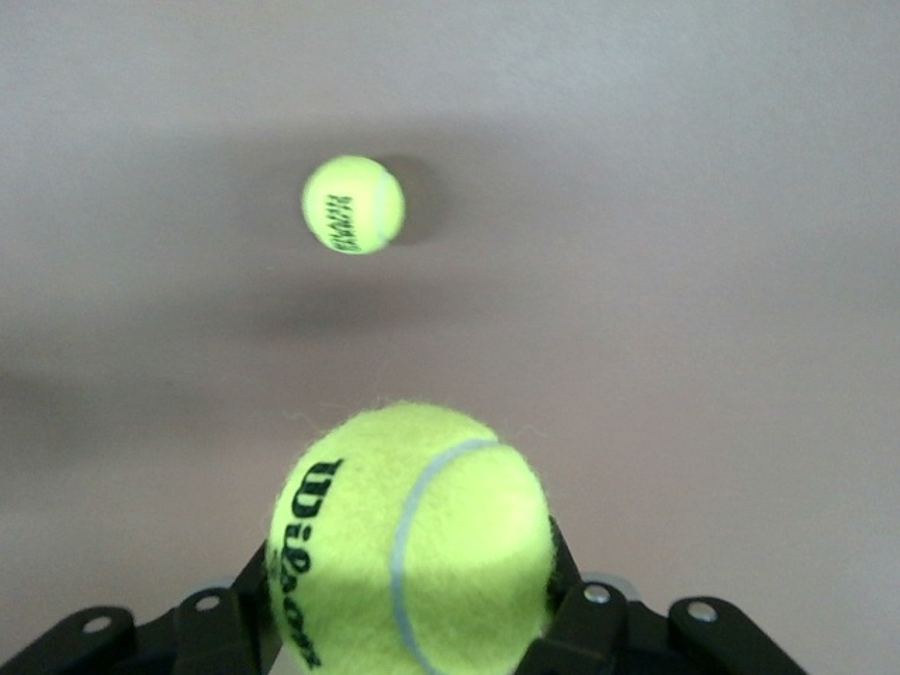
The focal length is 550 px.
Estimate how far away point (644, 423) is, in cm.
49.2
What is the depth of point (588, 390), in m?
0.48
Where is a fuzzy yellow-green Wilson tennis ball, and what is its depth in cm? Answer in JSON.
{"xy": [411, 551], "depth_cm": 11.2}
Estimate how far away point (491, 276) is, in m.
0.44
